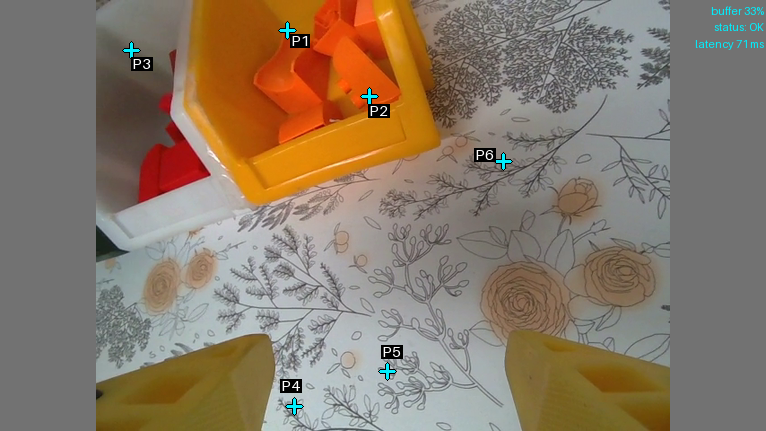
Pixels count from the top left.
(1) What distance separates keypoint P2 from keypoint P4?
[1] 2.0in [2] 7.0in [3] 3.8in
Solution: [2]
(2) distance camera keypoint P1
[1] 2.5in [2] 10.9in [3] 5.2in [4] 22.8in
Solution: [2]
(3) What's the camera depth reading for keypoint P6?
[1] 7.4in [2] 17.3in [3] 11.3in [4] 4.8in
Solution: [1]
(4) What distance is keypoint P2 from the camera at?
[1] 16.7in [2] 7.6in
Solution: [2]
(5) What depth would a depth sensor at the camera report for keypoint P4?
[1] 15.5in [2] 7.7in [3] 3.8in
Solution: [2]
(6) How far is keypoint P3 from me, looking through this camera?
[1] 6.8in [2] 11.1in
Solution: [2]
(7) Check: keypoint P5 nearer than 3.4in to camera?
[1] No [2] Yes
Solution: [1]
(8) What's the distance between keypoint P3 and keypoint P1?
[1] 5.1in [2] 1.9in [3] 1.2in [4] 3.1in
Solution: [1]
